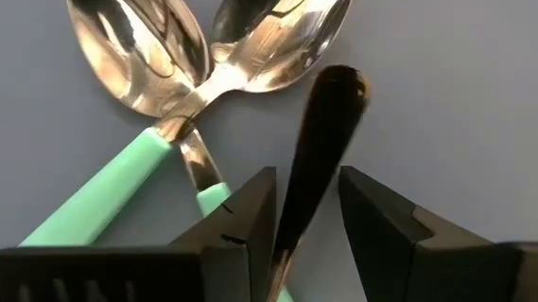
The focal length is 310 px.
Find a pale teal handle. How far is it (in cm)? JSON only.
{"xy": [74, 226], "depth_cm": 10.7}
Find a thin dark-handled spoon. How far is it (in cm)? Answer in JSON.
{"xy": [338, 99], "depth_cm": 10.0}
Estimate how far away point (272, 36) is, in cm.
10.1
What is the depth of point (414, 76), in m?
0.11
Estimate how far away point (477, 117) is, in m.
0.11
